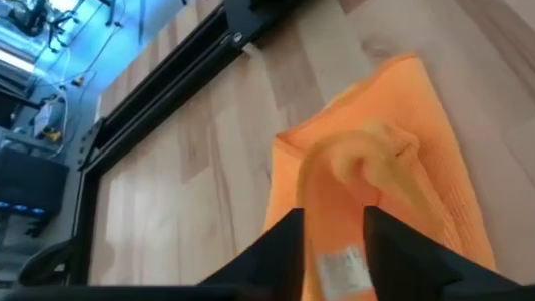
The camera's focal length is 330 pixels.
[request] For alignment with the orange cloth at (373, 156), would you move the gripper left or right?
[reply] Right
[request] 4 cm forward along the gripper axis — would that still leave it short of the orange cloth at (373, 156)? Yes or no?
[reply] Yes
